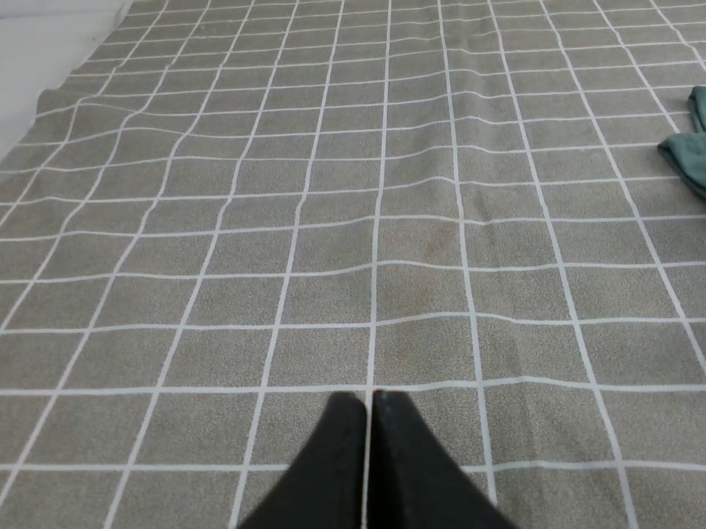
Compute the depth of the surface at (364, 386) in camera coordinates. Round it. Tell me briefly. Answer: I'd say 29 cm.
Quick one: the surface at (370, 216) or the surface at (479, 352), which is farther out from the camera? Tell me briefly. Answer: The surface at (370, 216) is farther.
Which one's further back, the surface at (672, 312) or the surface at (77, 197)? Tell me briefly. Answer: The surface at (77, 197) is further away.
